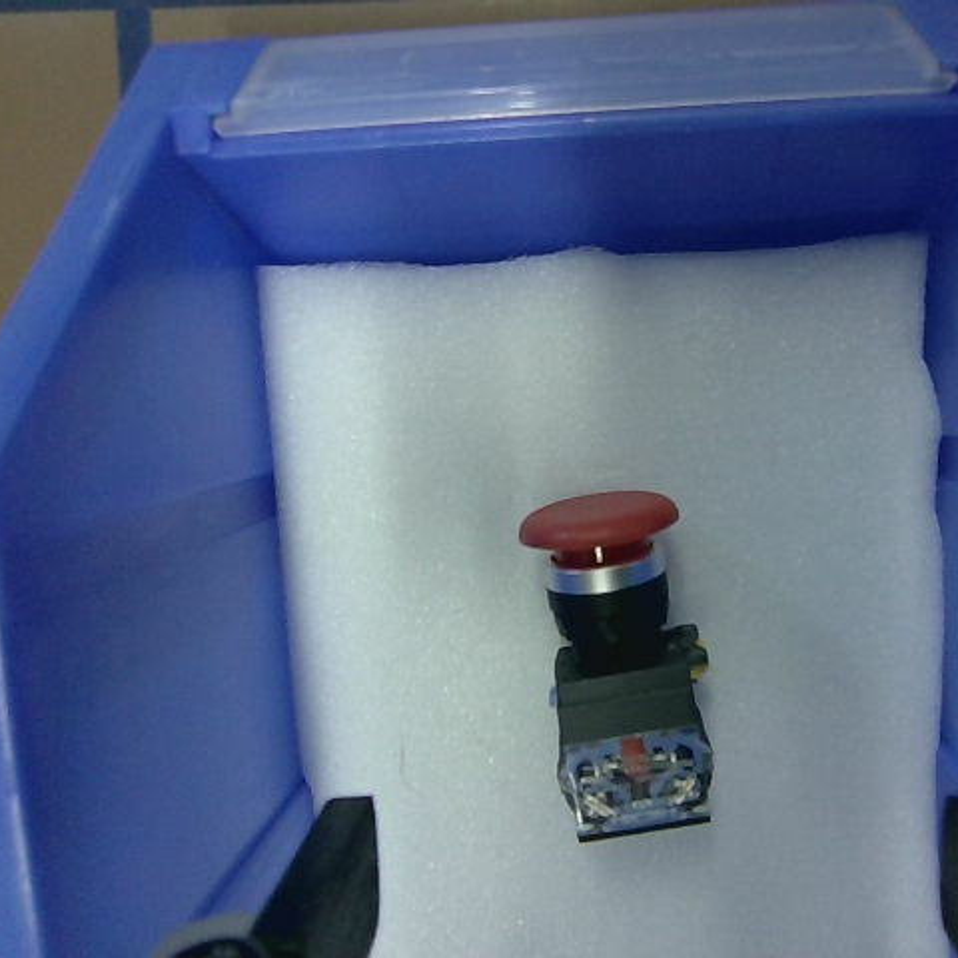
Measured at the fingertips, my distance to the red cap is 6.7 centimetres.
